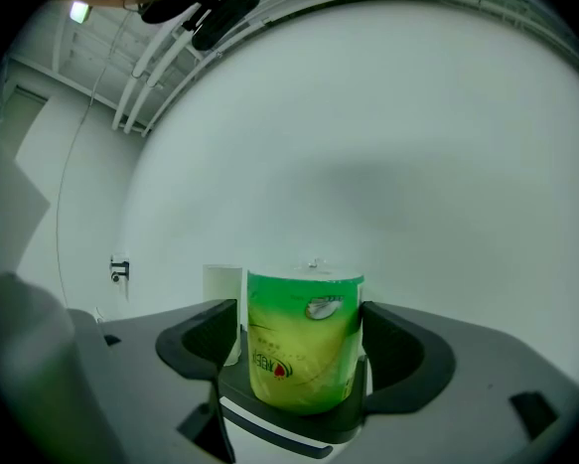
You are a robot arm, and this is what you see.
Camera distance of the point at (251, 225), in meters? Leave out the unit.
0.209
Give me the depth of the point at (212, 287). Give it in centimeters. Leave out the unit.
12.4
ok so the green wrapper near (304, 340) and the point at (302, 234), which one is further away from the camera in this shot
point at (302, 234)
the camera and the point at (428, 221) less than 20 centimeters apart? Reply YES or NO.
YES
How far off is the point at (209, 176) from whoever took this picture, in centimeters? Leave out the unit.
28.6
